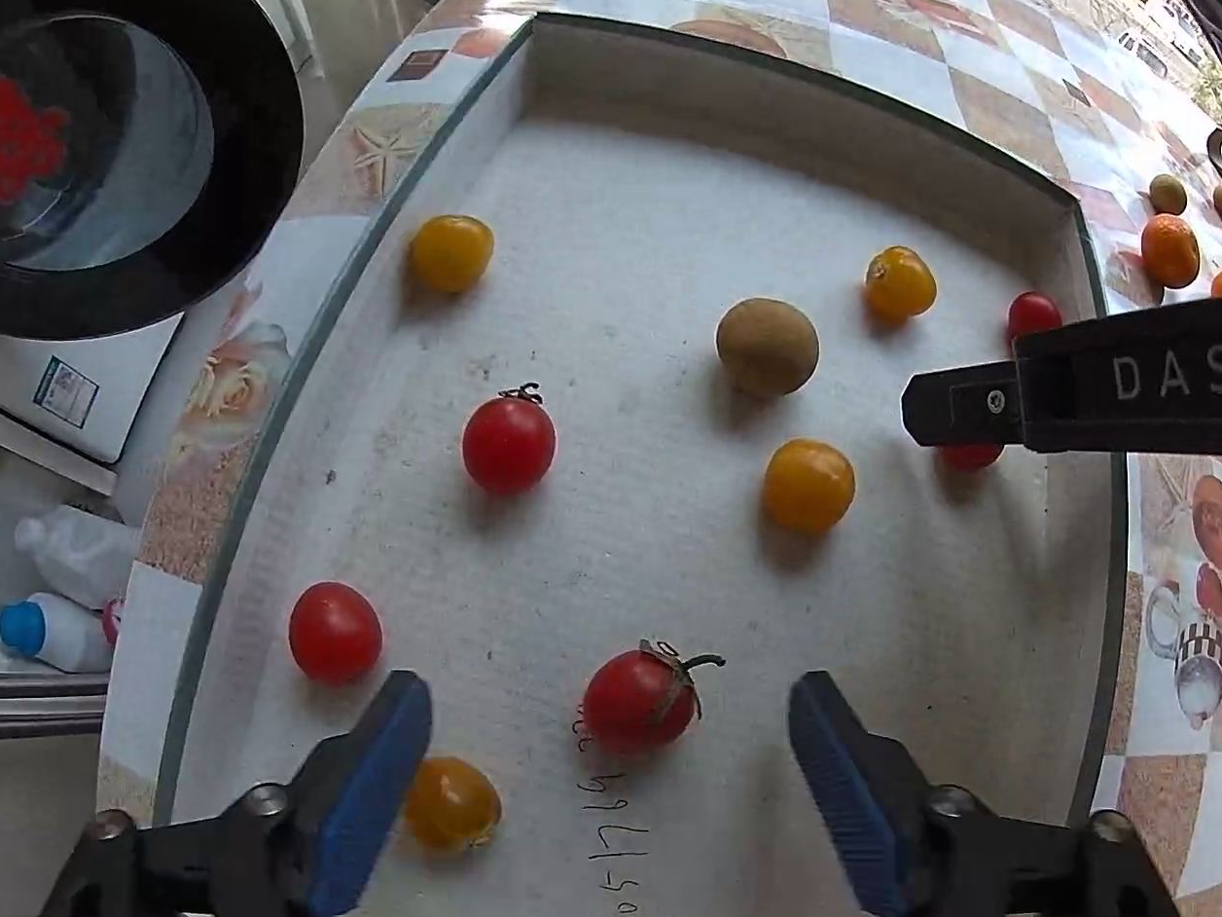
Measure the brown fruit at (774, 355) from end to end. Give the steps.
True span ≈ 2.5 cm
Endpoints: (739, 302), (797, 389)
Span in the image = √((797 − 739)² + (389 − 302)²) = 105 px
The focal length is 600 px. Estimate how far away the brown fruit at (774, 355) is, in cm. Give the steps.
Distance = focal length × true span ÷ span in the image = 600 × 2.5 ÷ 105 = 14.3 cm
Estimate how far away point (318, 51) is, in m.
0.745
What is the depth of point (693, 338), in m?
0.154
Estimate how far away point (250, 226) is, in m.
0.447
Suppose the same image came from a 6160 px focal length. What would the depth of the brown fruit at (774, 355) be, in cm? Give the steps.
Distance = focal length × true span ÷ span in the image = 6160 × 2.5 ÷ 105 = 146.7 cm
